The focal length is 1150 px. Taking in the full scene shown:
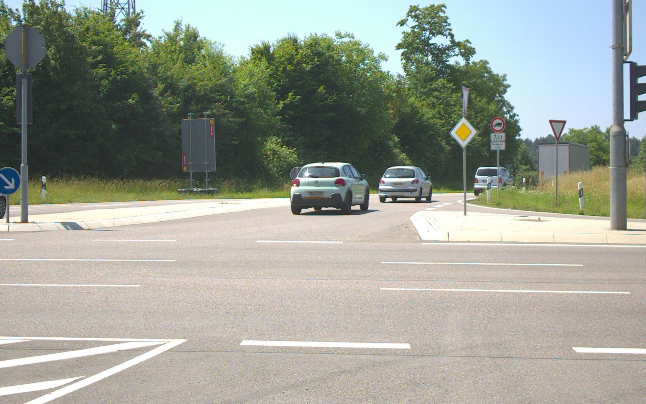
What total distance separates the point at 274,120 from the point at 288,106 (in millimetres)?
2197

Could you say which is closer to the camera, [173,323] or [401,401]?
[401,401]

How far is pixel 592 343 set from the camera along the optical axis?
1052 centimetres

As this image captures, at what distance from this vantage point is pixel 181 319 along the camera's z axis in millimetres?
11740

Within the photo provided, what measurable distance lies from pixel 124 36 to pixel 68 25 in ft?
22.8

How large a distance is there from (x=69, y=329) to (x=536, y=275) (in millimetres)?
7606

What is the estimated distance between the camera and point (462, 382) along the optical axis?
8.58 meters

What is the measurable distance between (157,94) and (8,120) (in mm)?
11214

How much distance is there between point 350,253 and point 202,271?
12.2 ft

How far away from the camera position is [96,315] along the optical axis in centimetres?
1209

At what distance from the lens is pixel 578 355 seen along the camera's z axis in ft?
32.6

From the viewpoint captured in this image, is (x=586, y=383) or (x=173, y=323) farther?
(x=173, y=323)

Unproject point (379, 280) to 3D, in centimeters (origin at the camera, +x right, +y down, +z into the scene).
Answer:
(79, 111, 1560)

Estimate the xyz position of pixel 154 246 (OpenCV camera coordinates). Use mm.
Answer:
(-2940, 850, 20413)

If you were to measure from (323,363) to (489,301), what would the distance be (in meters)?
4.60

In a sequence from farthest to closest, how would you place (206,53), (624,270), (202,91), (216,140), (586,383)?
(206,53)
(202,91)
(216,140)
(624,270)
(586,383)

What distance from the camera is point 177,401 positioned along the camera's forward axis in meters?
7.71

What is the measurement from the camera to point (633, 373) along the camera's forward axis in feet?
30.2

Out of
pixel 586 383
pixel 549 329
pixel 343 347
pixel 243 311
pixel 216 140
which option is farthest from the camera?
pixel 216 140

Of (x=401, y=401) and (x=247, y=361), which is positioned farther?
(x=247, y=361)

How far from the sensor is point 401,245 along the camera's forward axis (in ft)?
68.8

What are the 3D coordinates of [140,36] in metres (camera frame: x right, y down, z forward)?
(-10.77, -9.55, 68.78)

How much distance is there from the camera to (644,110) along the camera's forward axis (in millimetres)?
22931
